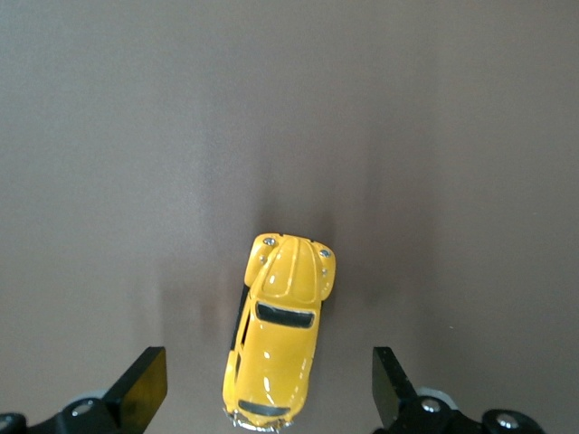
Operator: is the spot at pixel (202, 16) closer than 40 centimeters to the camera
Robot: yes
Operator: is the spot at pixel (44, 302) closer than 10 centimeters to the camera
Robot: no
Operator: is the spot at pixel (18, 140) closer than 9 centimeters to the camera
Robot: no
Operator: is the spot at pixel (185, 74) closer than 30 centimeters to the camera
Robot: yes
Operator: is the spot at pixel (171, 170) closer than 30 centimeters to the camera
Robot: yes
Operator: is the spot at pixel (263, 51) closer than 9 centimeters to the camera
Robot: no
